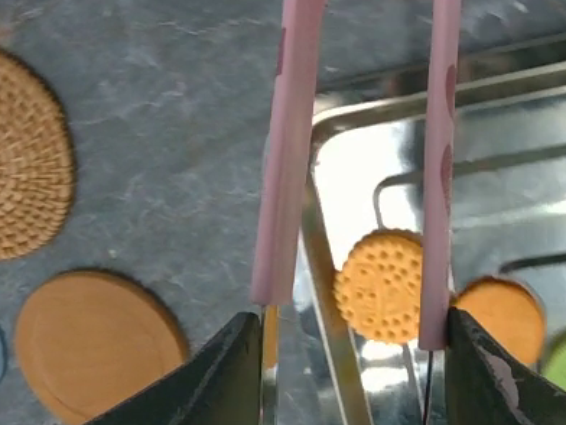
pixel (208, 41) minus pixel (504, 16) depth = 3.5 centimetres
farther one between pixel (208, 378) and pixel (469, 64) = pixel (469, 64)
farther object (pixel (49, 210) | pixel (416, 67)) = pixel (49, 210)
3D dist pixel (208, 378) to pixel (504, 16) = 18.8 centimetres
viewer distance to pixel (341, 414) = 28.2 centimetres
